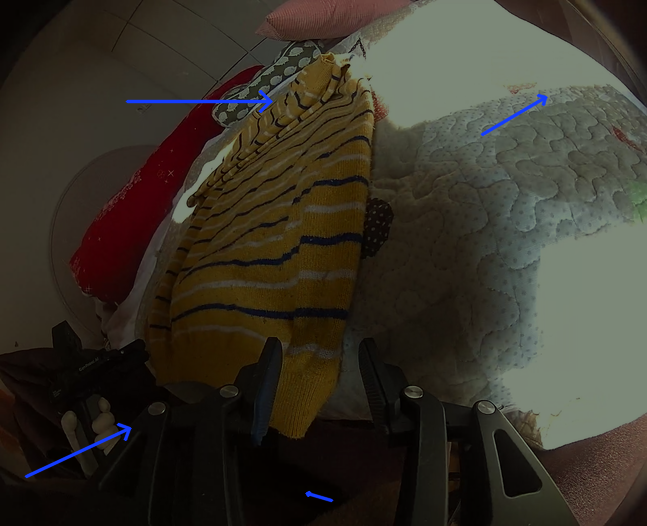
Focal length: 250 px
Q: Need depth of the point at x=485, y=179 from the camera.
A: 10.4 centimetres
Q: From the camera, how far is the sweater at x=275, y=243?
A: 18.4 centimetres
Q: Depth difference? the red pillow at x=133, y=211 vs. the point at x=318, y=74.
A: 41.1 centimetres
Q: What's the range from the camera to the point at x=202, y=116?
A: 75.2 centimetres
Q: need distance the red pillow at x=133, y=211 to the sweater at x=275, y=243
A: 79.8 centimetres
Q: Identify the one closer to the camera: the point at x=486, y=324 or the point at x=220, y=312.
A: the point at x=486, y=324
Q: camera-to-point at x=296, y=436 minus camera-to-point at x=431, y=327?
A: 2.1 centimetres
